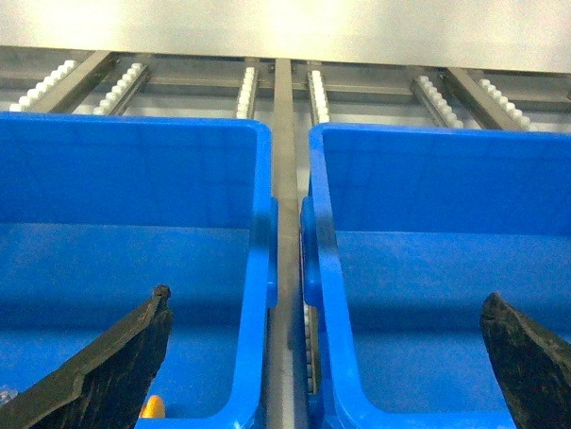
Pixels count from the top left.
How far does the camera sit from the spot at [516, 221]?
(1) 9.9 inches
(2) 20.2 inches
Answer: 2
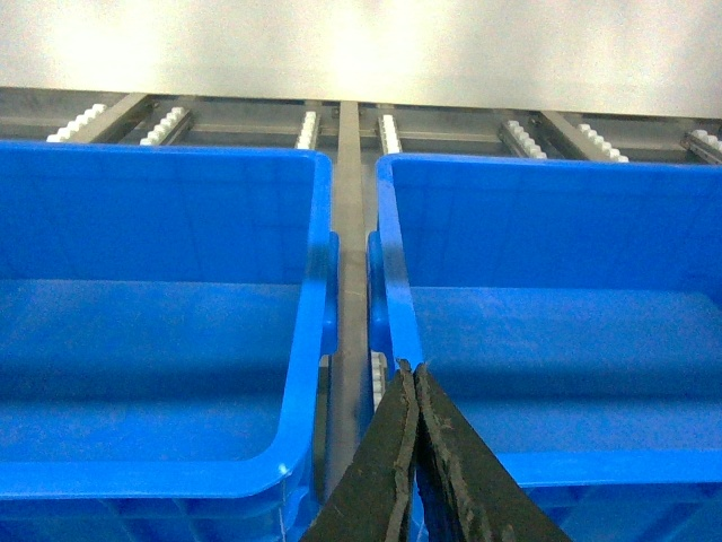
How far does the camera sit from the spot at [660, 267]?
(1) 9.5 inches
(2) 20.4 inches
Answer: 2
